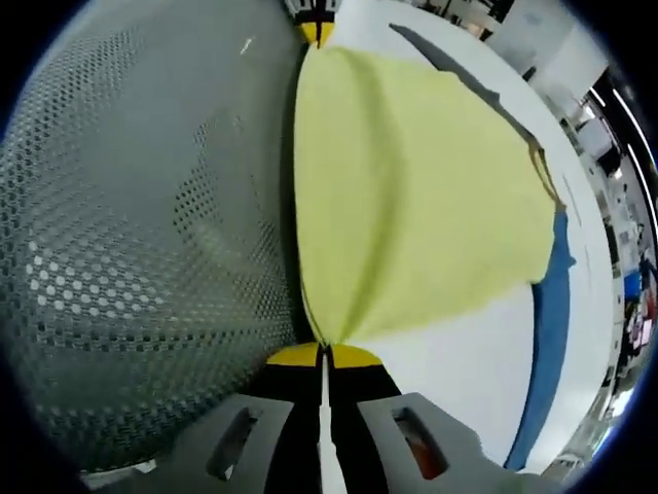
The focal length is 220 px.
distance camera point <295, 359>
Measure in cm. 8.8 cm
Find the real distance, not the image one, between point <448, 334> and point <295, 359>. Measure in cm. 10.3 cm
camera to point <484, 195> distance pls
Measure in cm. 16.2 cm
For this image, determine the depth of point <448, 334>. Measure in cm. 12.3 cm
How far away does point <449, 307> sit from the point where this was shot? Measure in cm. 12.8 cm
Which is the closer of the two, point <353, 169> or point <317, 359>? Point <317, 359>
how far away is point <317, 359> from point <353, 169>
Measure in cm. 12.5 cm
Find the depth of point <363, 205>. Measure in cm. 14.2 cm
